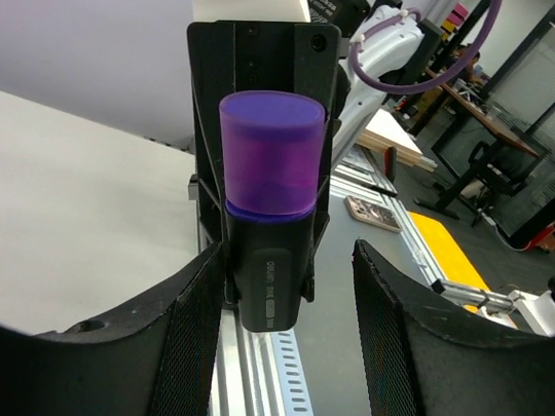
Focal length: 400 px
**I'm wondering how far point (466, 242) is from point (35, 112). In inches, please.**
Around 138.6 inches.

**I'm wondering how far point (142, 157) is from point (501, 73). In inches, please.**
Around 193.7 inches.

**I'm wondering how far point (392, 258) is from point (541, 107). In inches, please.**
Around 168.1 inches.

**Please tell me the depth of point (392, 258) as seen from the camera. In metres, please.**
0.846 metres or so.

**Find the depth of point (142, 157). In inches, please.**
26.6 inches or so.

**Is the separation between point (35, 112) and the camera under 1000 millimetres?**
yes

